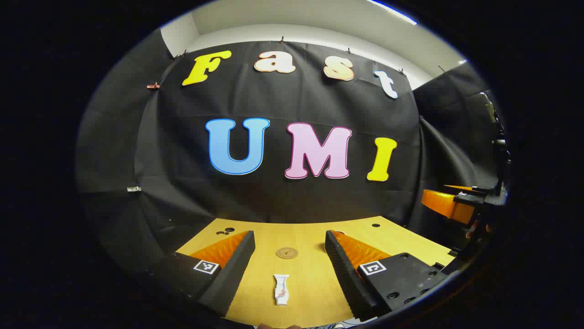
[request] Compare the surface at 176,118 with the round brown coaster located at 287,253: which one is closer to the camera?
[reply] Comparing how far the surface at 176,118 and the round brown coaster located at 287,253 are from the camera, the nearer is the round brown coaster located at 287,253.
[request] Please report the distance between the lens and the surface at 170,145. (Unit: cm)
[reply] The surface at 170,145 lies at roughly 63.5 cm from the camera.
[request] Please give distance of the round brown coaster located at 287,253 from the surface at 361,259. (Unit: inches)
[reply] A straight line from the round brown coaster located at 287,253 to the surface at 361,259 would be 20.7 in long.
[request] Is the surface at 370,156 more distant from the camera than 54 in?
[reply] No
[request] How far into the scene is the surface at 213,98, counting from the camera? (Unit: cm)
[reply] The surface at 213,98 has a depth from the camera of 65.2 cm.
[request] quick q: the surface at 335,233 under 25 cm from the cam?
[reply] Yes
